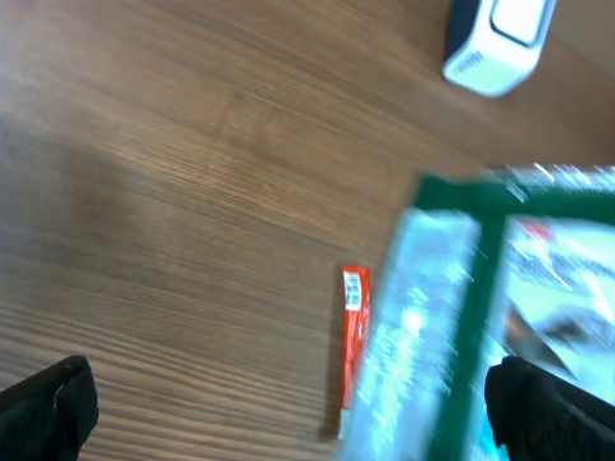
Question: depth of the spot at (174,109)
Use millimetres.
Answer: 341

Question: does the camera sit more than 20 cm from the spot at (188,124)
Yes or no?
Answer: yes

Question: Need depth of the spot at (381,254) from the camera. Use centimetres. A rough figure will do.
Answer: 40

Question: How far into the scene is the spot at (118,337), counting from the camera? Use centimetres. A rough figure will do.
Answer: 30

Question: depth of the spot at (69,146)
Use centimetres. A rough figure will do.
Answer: 30

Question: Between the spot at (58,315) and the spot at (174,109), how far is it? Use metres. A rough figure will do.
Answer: 0.18

